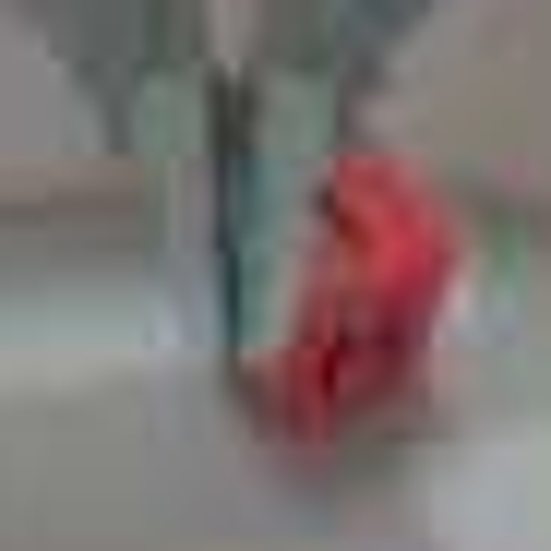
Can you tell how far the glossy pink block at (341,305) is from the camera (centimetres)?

21.4 cm.

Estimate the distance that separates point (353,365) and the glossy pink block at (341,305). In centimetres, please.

2.1 cm.

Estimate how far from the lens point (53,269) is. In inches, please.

10.0 in.

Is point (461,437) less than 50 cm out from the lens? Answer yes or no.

Yes.

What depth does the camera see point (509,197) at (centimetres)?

28.0 cm.

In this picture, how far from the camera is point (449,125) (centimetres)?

27.5 cm.

